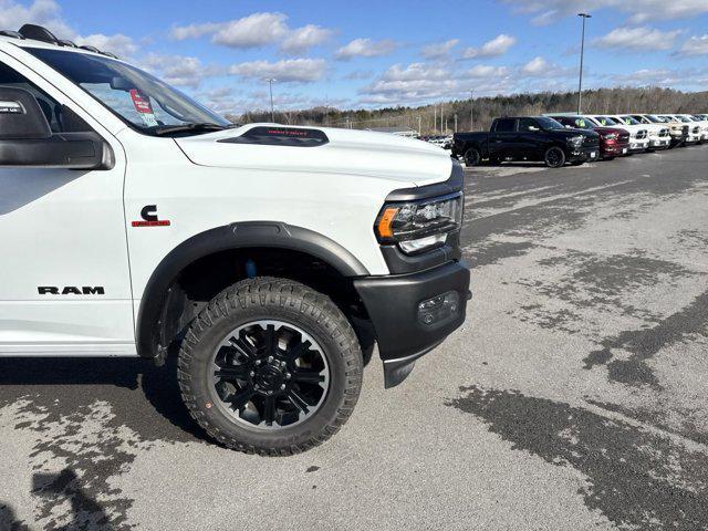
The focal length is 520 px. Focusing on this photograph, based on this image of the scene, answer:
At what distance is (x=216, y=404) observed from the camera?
2604mm

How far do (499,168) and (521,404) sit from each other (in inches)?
662

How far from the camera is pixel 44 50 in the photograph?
2.67 metres

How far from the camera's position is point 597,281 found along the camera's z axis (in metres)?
5.36

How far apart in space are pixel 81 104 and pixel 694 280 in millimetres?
5624

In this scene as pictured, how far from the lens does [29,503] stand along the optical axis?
2.33 metres

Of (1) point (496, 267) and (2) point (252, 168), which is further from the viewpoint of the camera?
(1) point (496, 267)

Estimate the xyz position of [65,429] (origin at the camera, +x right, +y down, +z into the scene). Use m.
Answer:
(-1.62, 0.92, 2.91)

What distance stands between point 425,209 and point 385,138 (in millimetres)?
908

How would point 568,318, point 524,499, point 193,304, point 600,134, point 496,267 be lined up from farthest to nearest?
point 600,134, point 496,267, point 568,318, point 193,304, point 524,499

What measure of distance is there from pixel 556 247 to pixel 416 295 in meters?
5.10

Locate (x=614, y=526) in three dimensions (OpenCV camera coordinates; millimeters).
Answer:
(1070, 1070, 2133)

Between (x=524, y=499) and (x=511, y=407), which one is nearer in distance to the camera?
(x=524, y=499)

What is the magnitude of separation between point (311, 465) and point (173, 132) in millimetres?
1848

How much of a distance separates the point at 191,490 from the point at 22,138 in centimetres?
172

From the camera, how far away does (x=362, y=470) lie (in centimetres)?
252

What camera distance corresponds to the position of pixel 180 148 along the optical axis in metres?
2.42

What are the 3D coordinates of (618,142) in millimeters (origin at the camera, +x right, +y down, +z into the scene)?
(9754, -4541, 19109)

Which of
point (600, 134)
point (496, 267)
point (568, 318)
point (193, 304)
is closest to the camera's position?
point (193, 304)

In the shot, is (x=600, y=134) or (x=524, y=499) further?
(x=600, y=134)

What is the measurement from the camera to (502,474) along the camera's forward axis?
97.1 inches

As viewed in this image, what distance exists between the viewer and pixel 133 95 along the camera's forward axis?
2.87 meters

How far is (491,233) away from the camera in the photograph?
25.8ft
